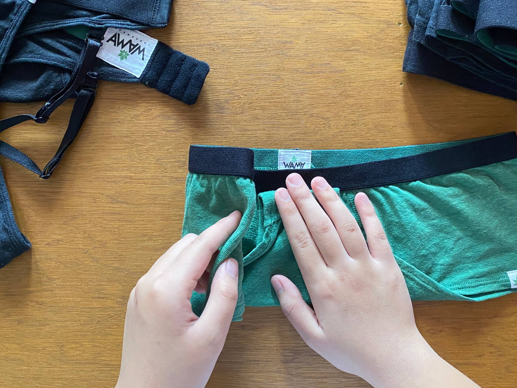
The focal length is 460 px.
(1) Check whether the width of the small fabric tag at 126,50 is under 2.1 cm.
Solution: No
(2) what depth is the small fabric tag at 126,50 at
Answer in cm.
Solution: It's roughly 41.9 cm from the lens.
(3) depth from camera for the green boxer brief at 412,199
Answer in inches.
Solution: I'd estimate 15.4 in.
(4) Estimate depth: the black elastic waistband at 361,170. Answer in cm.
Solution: Looks like 38.9 cm.
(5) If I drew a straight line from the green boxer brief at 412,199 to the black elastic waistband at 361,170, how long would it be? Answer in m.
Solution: Close to 0.050 m.
